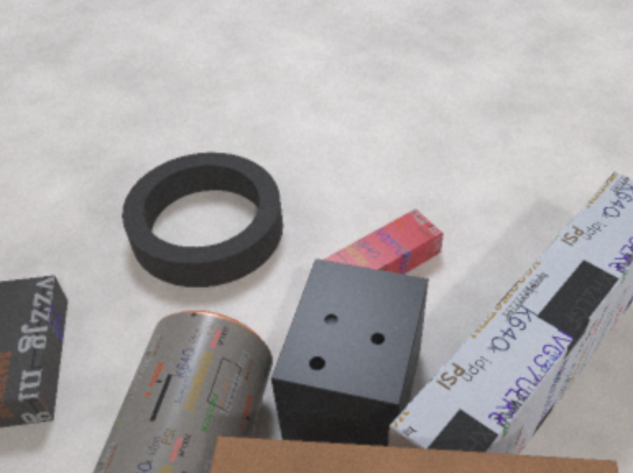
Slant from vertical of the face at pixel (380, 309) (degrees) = 90
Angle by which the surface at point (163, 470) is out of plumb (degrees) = 75
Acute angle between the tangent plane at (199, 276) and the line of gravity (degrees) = 0
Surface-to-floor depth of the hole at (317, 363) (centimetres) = 0.9
